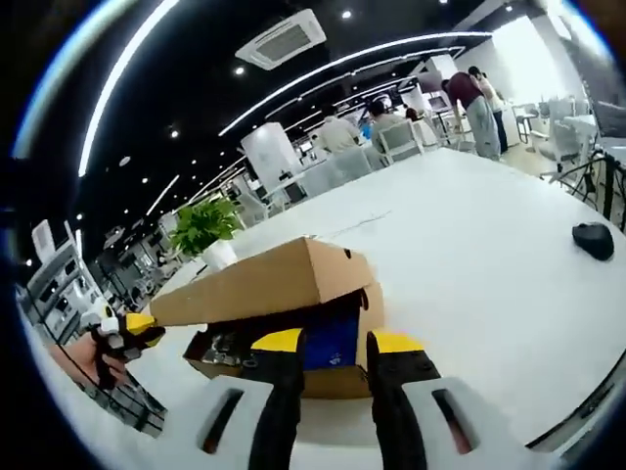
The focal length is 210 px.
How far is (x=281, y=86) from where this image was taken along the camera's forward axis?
10.502 ft

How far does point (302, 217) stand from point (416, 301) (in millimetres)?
740

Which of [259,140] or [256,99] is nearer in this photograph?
[256,99]

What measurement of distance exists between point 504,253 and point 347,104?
6.483 m

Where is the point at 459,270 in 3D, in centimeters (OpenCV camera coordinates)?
(20.3, 4.8, 26.9)

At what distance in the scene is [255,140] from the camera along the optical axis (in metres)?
5.102

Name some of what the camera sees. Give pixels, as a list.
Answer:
- white table (510, 255)
- shoe box (324, 367)

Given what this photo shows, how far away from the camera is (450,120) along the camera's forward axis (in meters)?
2.538

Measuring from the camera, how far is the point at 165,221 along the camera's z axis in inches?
197.95

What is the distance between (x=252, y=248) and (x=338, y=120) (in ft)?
7.446

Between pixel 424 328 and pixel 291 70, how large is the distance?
4.214m

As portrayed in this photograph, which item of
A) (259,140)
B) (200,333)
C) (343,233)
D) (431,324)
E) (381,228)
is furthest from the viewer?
(259,140)

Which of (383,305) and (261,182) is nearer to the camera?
(383,305)

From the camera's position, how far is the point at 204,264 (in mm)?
1111

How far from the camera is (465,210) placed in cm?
38.9

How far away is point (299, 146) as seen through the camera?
570.4cm

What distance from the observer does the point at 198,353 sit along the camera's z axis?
25.5 cm

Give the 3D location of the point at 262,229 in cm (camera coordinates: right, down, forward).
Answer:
(-38.0, -5.8, 115.5)
